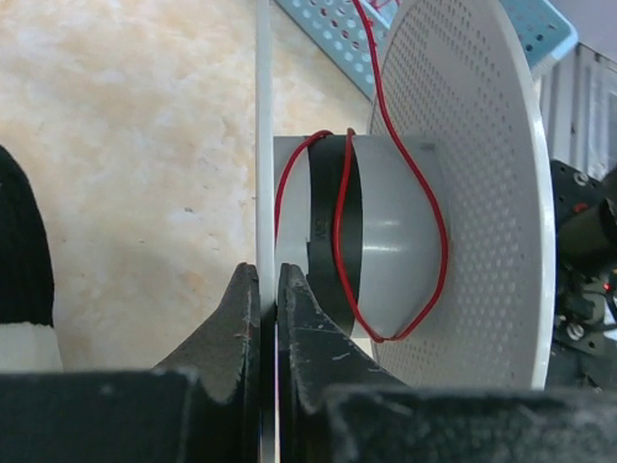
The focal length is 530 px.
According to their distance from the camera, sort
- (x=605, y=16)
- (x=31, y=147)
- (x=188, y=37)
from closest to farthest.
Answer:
(x=31, y=147) < (x=188, y=37) < (x=605, y=16)

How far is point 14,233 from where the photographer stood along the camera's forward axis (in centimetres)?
26.6

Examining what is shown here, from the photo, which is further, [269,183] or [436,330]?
[436,330]

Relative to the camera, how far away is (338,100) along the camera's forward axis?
0.513 metres

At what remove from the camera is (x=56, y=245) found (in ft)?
1.195

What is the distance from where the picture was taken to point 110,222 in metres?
0.385

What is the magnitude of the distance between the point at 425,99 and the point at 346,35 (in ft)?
1.084

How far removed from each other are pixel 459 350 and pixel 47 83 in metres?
0.383

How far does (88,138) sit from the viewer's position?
403 millimetres

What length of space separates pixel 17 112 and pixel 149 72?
11.3 cm

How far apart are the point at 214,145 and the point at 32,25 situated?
0.595 feet

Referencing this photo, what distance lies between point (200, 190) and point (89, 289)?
0.378ft

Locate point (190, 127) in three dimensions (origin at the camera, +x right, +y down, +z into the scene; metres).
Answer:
(-0.100, -0.087, 0.441)

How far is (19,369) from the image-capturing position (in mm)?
224

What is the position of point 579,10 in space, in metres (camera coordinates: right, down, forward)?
(0.331, -0.272, 0.662)

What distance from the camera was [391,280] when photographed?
182 millimetres

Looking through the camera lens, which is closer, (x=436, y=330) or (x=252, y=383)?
(x=252, y=383)

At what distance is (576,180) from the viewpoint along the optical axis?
57.8 centimetres

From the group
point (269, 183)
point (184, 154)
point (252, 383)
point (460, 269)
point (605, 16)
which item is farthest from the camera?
point (605, 16)

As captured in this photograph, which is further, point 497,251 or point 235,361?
point 497,251

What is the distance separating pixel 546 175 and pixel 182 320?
0.300 m

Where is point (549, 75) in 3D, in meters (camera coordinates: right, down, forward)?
(0.289, -0.187, 0.651)

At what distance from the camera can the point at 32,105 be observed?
1.299ft
